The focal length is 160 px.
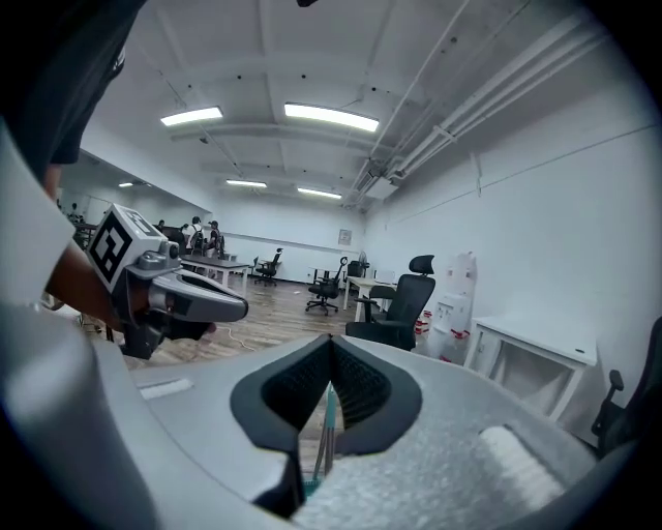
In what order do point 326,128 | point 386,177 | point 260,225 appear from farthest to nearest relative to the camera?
1. point 260,225
2. point 386,177
3. point 326,128

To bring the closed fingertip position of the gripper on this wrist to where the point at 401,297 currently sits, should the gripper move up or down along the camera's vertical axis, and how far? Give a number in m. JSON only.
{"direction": "down", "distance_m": 0.301}

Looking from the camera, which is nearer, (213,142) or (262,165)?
(213,142)

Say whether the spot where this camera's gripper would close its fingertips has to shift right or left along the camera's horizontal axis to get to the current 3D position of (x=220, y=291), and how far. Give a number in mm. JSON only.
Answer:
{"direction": "left", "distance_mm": 136}

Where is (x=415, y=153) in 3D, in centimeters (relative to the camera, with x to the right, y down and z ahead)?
(121.6, -154.4, 183.1)

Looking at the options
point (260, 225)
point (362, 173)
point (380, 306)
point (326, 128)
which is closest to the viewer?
point (326, 128)

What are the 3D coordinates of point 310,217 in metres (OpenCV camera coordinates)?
(-0.686, -1.509, 5.317)

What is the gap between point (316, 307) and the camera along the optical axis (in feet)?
10.465

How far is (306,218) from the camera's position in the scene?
5305mm

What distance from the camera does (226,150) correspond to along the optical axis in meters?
3.083

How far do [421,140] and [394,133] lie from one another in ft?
1.626

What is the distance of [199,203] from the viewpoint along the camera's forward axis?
394.2 cm

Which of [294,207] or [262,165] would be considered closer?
[262,165]

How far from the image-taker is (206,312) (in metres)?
0.129

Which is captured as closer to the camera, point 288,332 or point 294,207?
point 288,332

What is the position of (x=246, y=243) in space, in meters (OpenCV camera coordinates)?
(-2.974, -0.621, 5.162)

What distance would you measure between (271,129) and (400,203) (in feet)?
10.217

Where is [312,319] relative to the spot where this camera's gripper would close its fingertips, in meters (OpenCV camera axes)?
(-0.291, 0.929, 2.440)

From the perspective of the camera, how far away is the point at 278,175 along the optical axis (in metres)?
4.012

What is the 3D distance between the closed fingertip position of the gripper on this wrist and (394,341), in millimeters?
1156

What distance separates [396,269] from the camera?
3129 millimetres

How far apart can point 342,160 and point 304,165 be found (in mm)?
1056

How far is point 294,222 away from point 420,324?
4860mm

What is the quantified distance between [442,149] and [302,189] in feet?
10.877

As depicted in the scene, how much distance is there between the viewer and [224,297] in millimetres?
151

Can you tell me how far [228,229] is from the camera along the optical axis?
16.555ft

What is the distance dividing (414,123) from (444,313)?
2587mm
